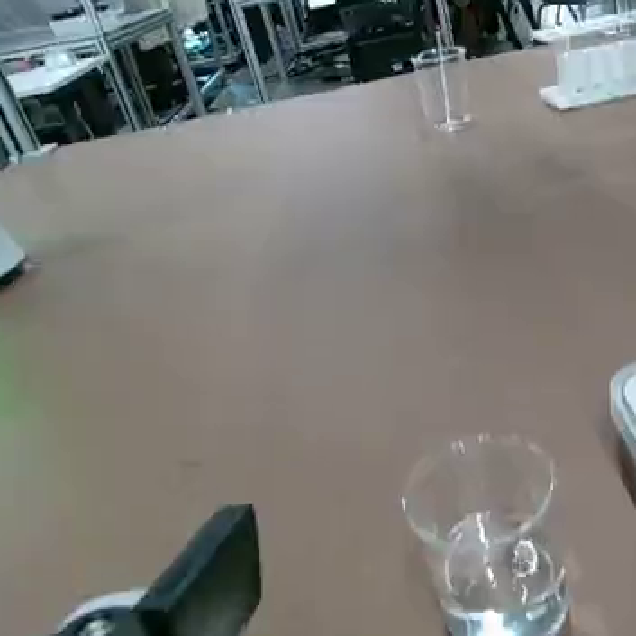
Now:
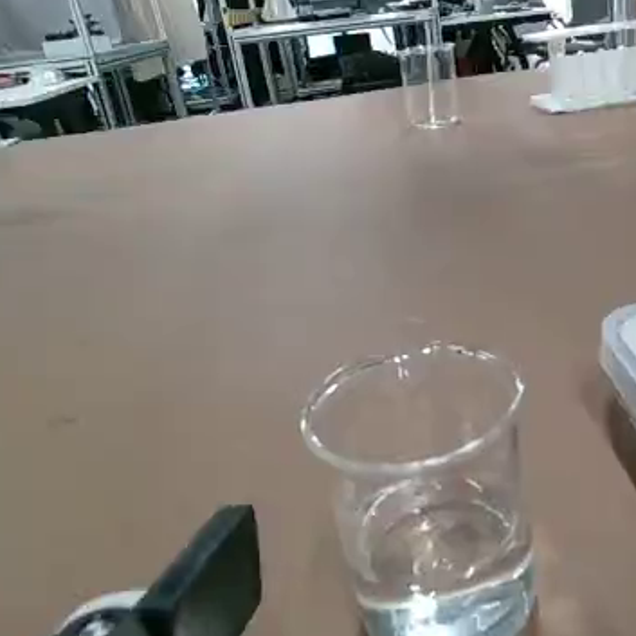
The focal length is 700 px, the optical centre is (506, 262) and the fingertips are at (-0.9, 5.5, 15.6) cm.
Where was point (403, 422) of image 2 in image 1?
[466, 489]
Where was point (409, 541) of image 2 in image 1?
[479, 567]
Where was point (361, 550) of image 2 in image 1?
[446, 574]
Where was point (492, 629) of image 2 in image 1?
[540, 631]
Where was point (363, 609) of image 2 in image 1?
[447, 616]
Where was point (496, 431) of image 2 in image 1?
[541, 511]
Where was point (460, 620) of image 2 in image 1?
[518, 626]
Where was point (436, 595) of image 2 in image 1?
[503, 608]
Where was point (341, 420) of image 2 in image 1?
[423, 494]
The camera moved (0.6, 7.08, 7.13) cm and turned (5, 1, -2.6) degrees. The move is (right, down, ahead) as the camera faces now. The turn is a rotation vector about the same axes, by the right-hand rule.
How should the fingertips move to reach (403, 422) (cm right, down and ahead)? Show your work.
In image 1: (466, 489)
Lens distortion: small
Corrected for the turn = (466, 489) rotated by (-5, -1, 2.6) degrees = (440, 557)
Shift in y = 557 − 422 = 135 px
Pixels from centre = 557 − 262 = 295 px
Depth = (focal length × move down − pixels from centre × move ahead) ÷ shift = (700 × 7.08 − 295 × 7.13) ÷ 135 = (4956 − 2103.35) ÷ 135 = 2852.65 ÷ 135 = 21.1 cm
Right of the camera = (x − centre x) × depth ÷ focal length = (403 − 506) × 21.1 ÷ 700 = -3.1 cm
Down from the camera = (y − centre y) × depth ÷ focal length = (422 − 262) × 21.1 ÷ 700 = 4.8 cm
Offset = (right, down, depth) − fingertips = (-3.1, 4.8, 21.1) − (-0.9, 5.5, 15.6) = (-2.2, -0.7, 5.5) cm
Would closing now pinch that exact spot? no
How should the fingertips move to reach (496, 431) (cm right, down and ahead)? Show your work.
In image 1: (541, 511)
Lens distortion: small
Corrected for the turn = (541, 511) rotated by (-5, -1, 2.6) degrees = (517, 583)
Shift in y = 583 − 431 = 152 px
Pixels from centre = 583 − 262 = 321 px
Depth = (focal length × move down − pixels from centre × move ahead) ÷ shift = (700 × 7.08 − 321 × 7.13) ÷ 152 = (4956 − 2288.73) ÷ 152 = 2667.27 ÷ 152 = 17.5 cm
Right of the camera = (x − centre x) × depth ÷ focal length = (496 − 506) × 17.5 ÷ 700 = -0.2 cm
Down from the camera = (y − centre y) × depth ÷ focal length = (431 − 262) × 17.5 ÷ 700 = 4.2 cm
Offset = (right, down, depth) − fingertips = (-0.2, 4.2, 17.5) − (-0.9, 5.5, 15.6) = (0.7, -1.3, 1.9) cm
Would closing now pinch that exact spot? no
